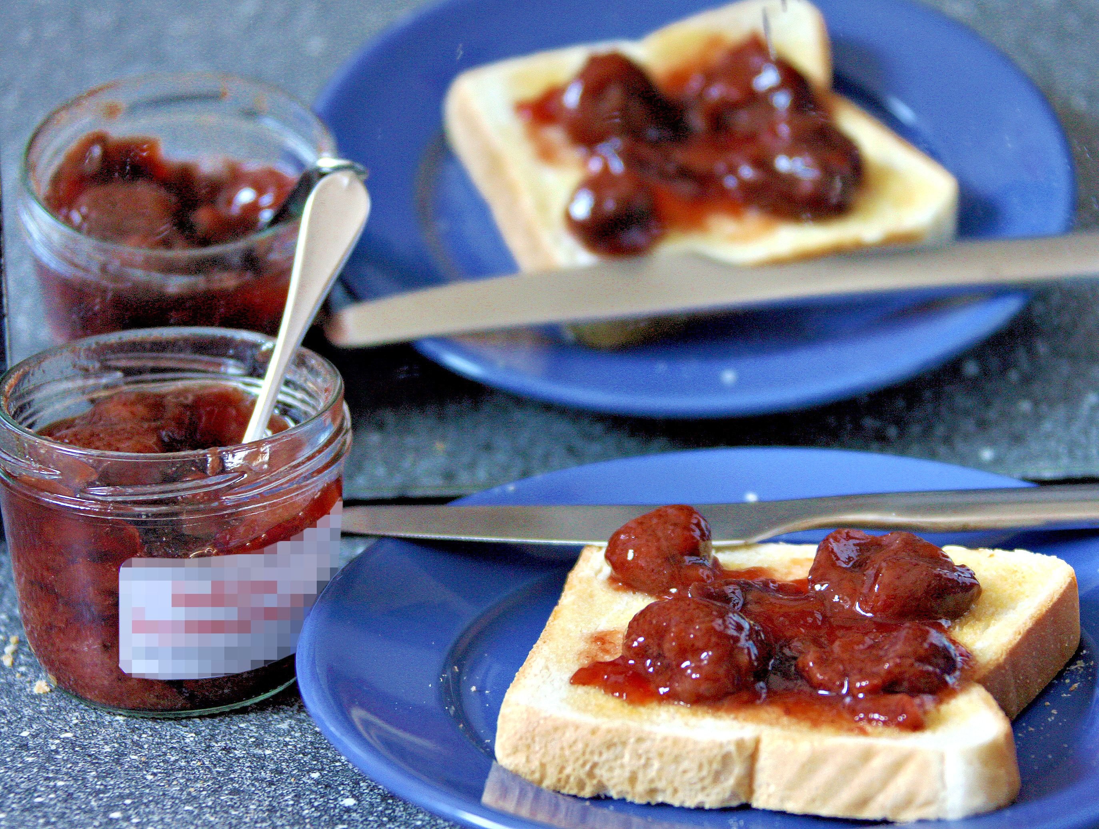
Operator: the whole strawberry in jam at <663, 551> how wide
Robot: 0.022 m wide.
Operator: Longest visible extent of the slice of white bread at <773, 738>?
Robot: 0.109 m end to end.
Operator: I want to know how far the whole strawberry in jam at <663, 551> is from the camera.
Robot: The whole strawberry in jam at <663, 551> sits about 0.397 m away.
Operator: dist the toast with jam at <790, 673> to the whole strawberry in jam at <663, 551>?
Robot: Looks like 0.044 m.
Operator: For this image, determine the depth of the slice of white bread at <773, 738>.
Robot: 0.350 m, roughly.
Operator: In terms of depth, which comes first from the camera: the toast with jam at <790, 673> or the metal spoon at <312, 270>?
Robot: Pretty sure it's the toast with jam.
